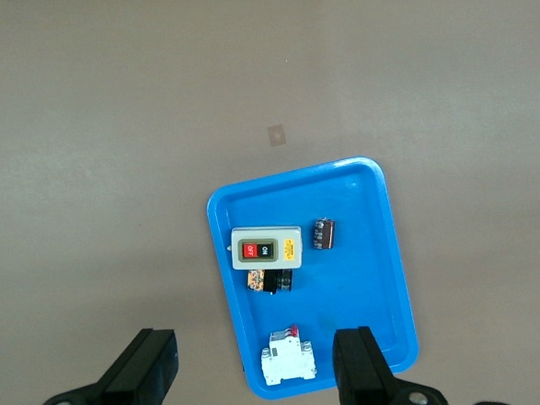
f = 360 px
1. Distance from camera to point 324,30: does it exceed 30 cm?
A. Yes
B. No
A
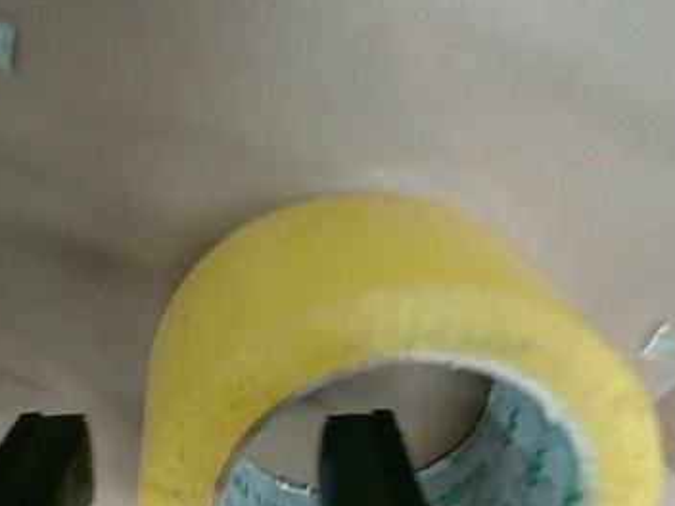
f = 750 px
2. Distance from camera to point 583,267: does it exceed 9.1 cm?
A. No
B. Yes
B
